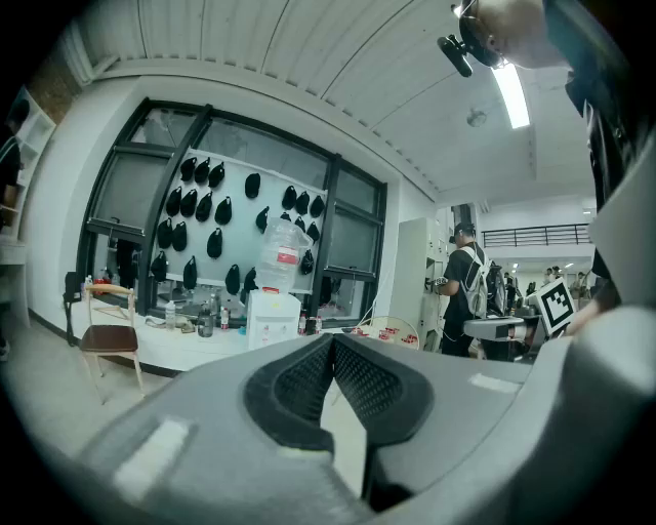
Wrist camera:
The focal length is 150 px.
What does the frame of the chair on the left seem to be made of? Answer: Light-coloured wood
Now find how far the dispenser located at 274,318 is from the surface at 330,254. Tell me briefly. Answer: It comes to 106 centimetres.
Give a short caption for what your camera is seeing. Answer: Gripper view of a busy indoor room
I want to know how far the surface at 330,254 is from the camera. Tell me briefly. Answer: I'd say 177 centimetres.
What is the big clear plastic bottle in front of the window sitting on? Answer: The white water dispenser
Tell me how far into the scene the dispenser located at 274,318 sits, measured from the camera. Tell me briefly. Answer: Approximately 85 centimetres.
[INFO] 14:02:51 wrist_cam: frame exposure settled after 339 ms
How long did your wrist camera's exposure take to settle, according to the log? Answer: 339 ms
